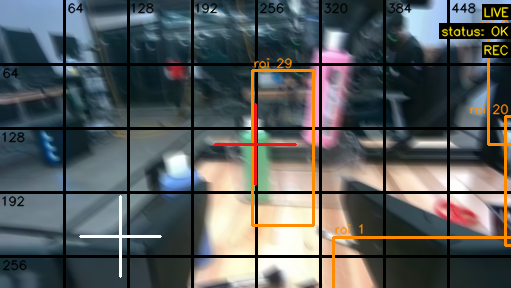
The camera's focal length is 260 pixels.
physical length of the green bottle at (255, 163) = 166 millimeters.
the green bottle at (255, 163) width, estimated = 48 millimeters.
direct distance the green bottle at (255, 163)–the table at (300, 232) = 144 millimeters.
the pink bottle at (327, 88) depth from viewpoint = 357 millimeters.
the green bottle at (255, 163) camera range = 484 millimeters.
